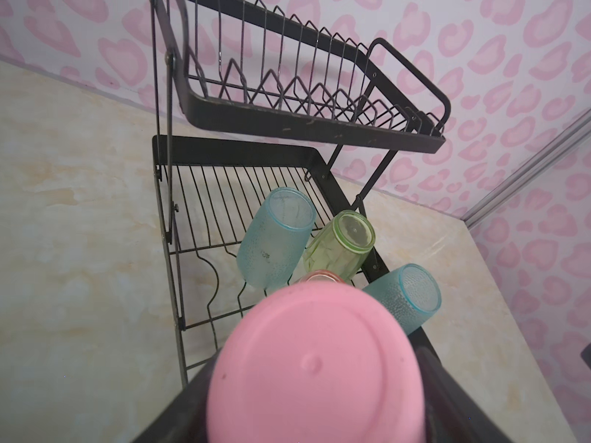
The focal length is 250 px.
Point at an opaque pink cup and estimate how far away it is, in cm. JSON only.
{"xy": [316, 377], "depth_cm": 6.6}
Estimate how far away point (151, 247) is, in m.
0.322
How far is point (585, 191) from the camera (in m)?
0.541
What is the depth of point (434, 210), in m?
0.703
